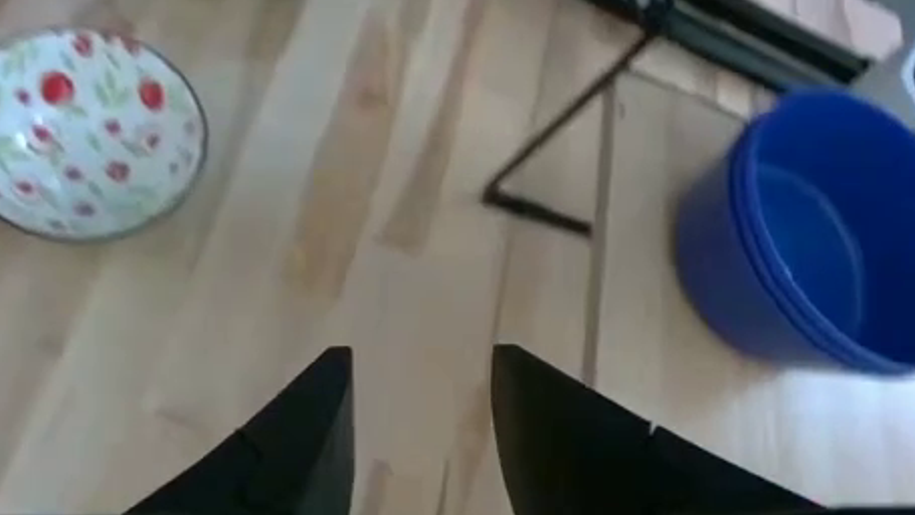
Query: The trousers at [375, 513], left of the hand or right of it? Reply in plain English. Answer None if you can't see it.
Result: None
Query: need to line the fingers up with the speckled bowl at [77, 129], which way, left or right? Reply in plain English. Answer None if you can't see it.
Result: Horizontally, the speckled bowl at [77, 129] is offset from the gripper to the left.
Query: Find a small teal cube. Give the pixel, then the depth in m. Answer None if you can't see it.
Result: None
